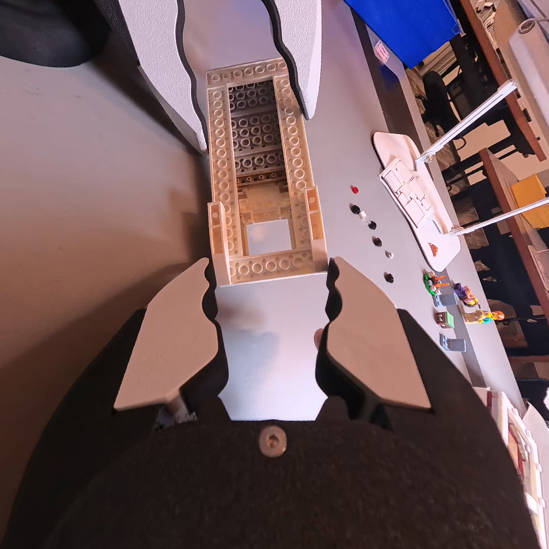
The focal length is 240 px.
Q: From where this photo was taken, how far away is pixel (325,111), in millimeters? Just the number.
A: 286
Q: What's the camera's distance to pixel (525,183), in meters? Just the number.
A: 1.296
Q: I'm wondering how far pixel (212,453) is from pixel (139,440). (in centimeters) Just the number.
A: 1.8
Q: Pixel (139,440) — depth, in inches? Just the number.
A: 2.1
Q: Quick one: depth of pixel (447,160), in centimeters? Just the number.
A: 354.2
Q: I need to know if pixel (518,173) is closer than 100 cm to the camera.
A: No
